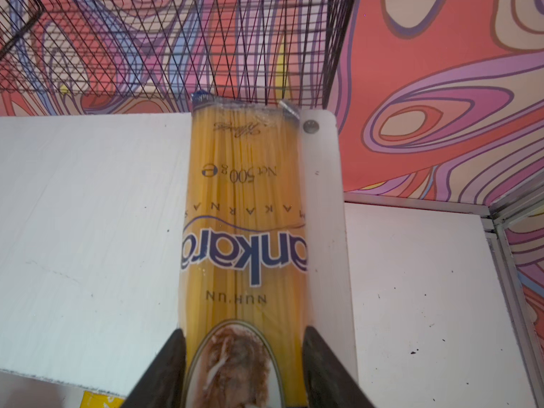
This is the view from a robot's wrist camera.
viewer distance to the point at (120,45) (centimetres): 35
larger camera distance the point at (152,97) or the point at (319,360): point at (152,97)
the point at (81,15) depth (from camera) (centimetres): 32
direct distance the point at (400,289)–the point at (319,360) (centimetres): 47
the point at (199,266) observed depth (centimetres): 11
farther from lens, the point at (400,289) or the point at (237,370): point at (400,289)
